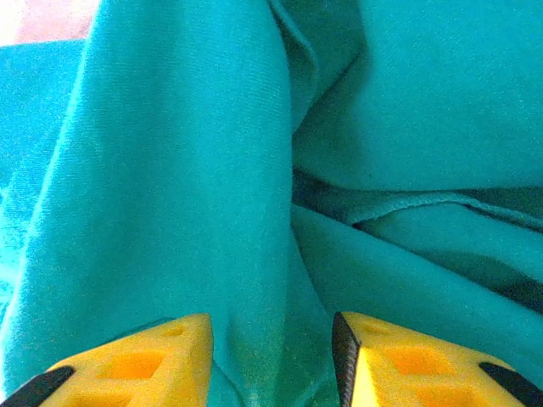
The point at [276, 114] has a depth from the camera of 3.2 inches.
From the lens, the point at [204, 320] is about 3.3 inches away.
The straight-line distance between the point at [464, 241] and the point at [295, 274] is 1.8 inches.
